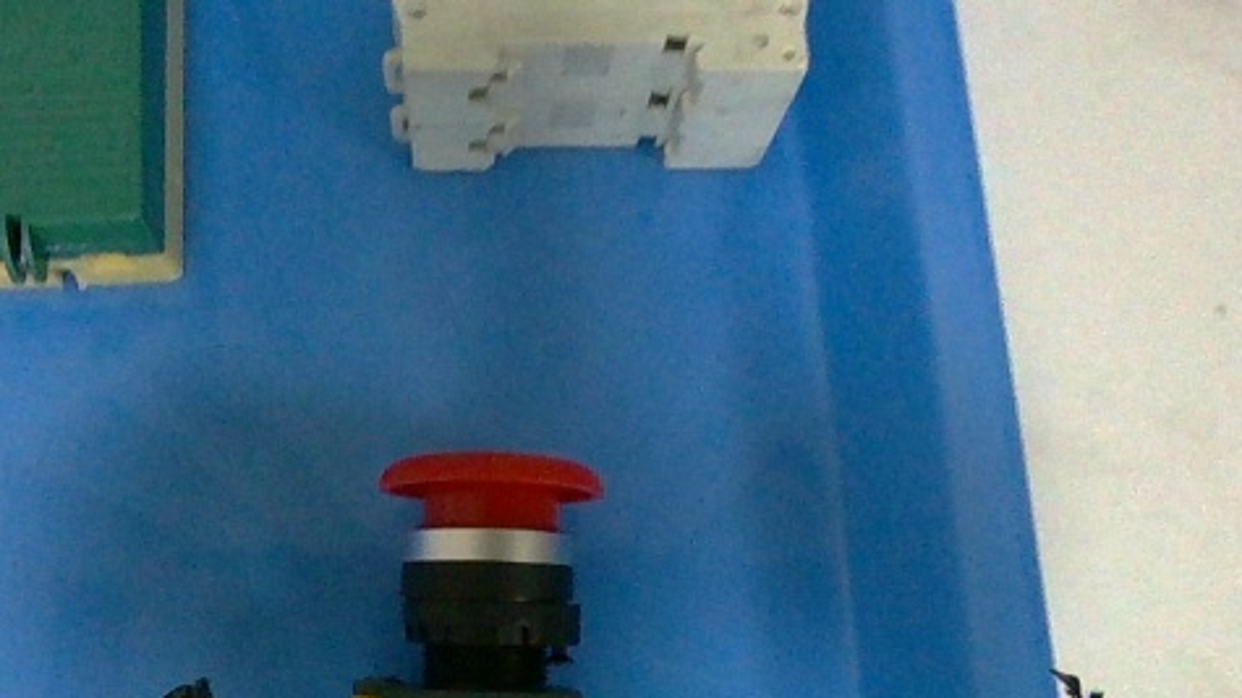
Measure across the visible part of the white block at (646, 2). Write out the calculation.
Physical span: about 7.3 cm
Edge pixels: (390, 2), (809, 2)
Apparent span = 809 - 390 = 419 px
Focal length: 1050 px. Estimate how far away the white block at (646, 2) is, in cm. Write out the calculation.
Distance from the camera = focal length * physical span / apparent span = 1050 * 7.3 / 419 = 18.3 cm
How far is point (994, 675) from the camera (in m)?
0.17
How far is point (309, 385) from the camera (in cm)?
19.7
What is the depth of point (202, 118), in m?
0.21
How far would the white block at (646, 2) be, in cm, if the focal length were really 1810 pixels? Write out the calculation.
Distance from the camera = focal length * physical span / apparent span = 1810 * 7.3 / 419 = 31.5 cm
